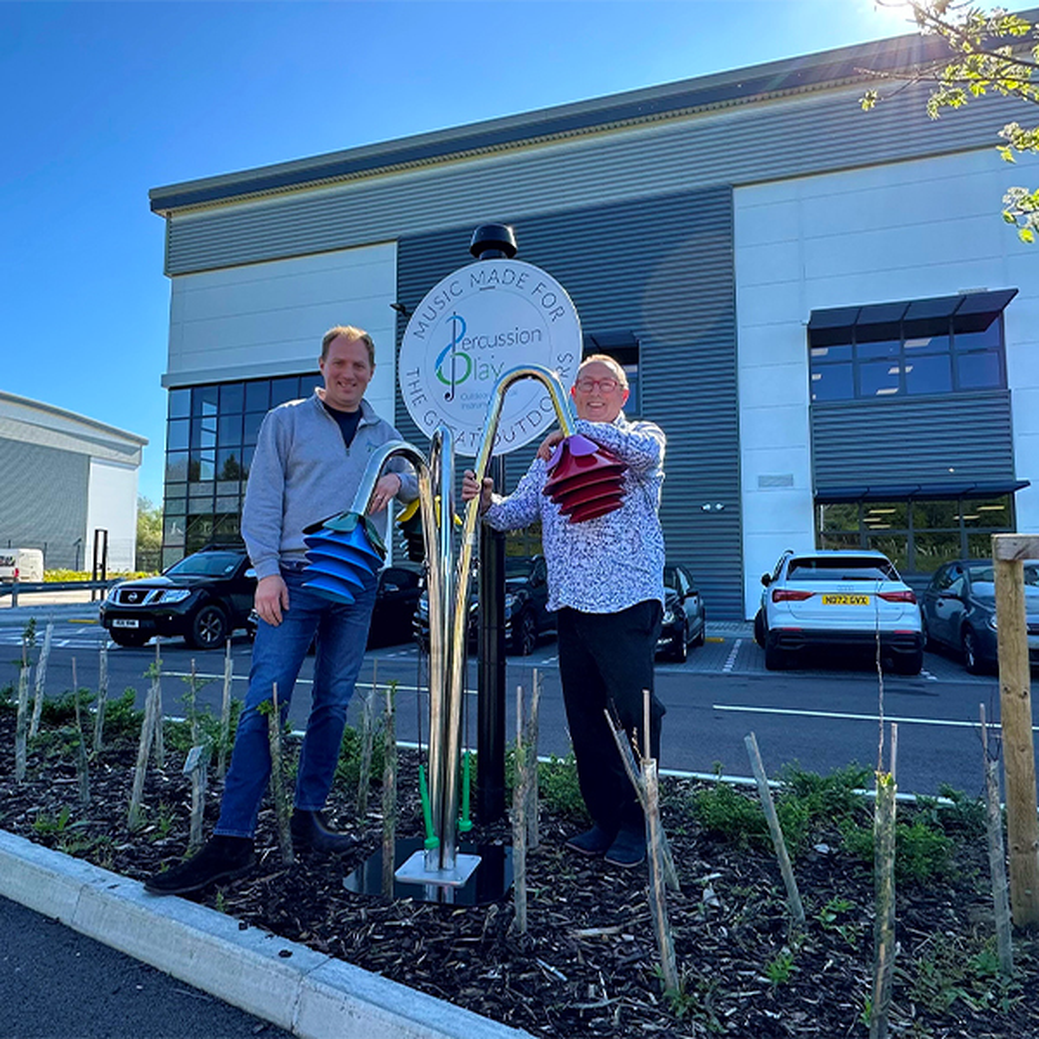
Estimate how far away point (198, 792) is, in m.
2.674
